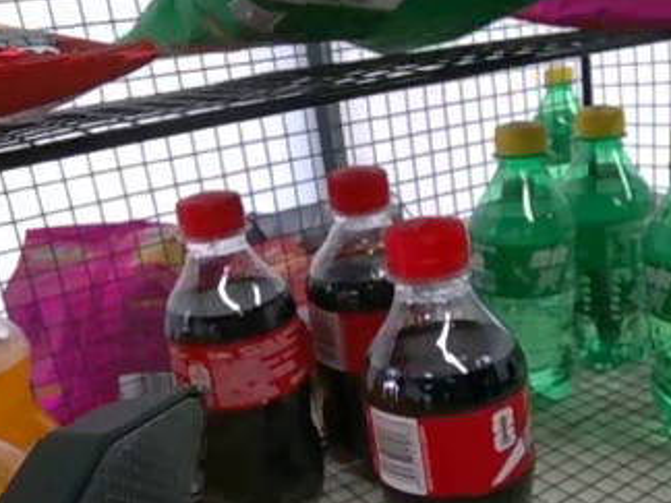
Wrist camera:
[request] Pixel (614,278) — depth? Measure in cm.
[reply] Somewhere near 45.7cm.
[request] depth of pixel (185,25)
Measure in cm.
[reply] The camera is 24.7cm from pixel (185,25).
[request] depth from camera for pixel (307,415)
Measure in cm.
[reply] I'd estimate 37.5cm.
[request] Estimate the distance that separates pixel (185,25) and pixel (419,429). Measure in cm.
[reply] approx 14.6cm
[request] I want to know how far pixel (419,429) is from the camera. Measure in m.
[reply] Close to 0.269m.
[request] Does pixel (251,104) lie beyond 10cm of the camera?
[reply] Yes
